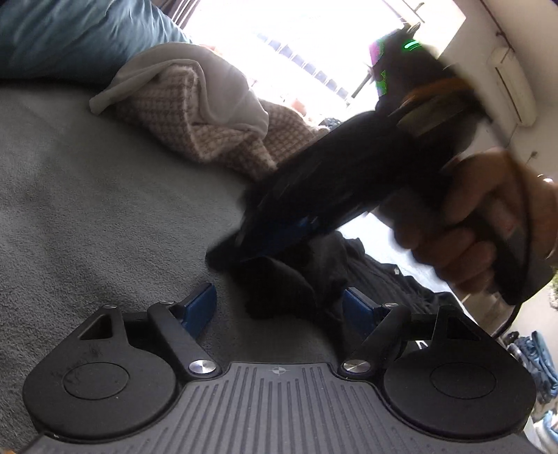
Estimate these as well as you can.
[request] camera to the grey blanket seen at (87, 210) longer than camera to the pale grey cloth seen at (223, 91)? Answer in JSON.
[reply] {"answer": false}
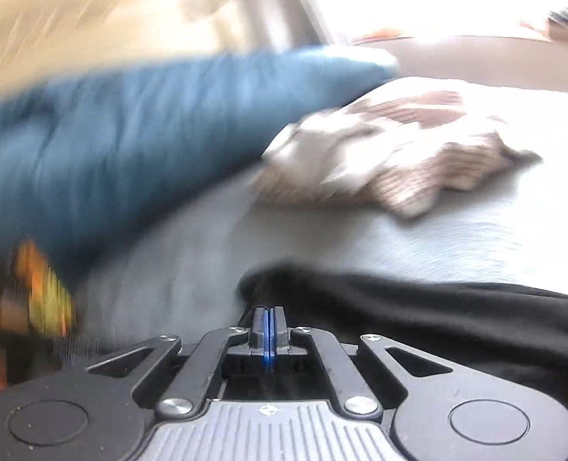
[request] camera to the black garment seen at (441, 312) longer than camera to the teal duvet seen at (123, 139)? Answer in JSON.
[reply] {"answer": false}
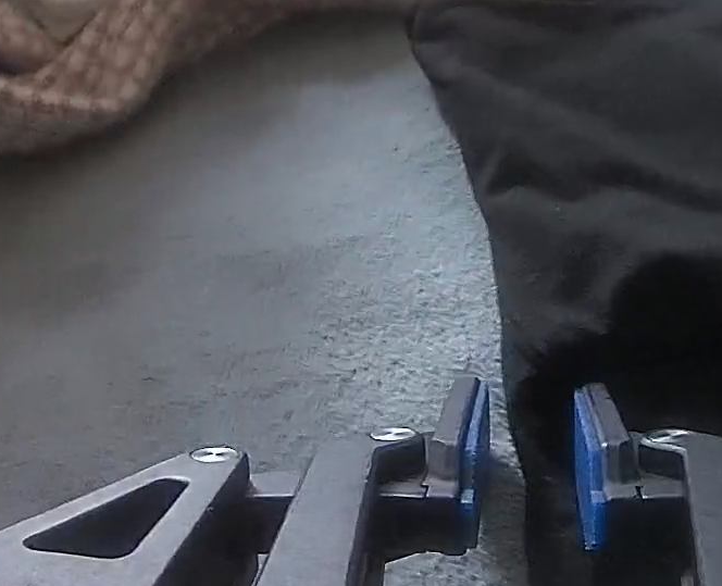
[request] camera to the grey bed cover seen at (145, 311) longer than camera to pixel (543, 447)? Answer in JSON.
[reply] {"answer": true}
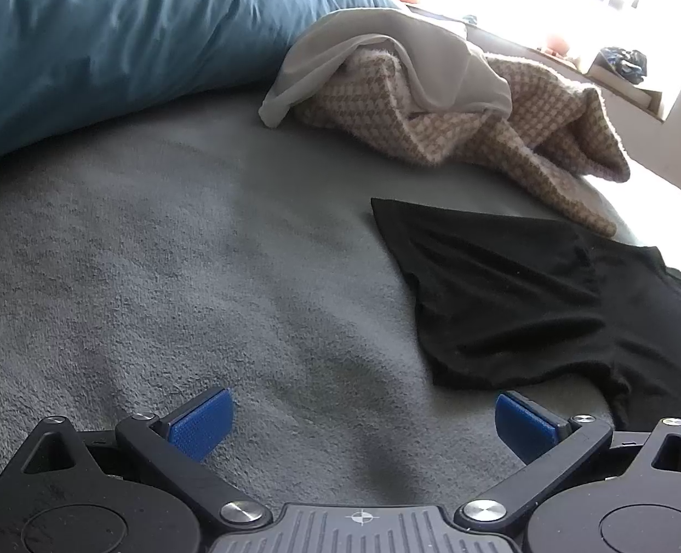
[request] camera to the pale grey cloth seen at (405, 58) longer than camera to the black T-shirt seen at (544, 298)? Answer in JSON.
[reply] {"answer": true}
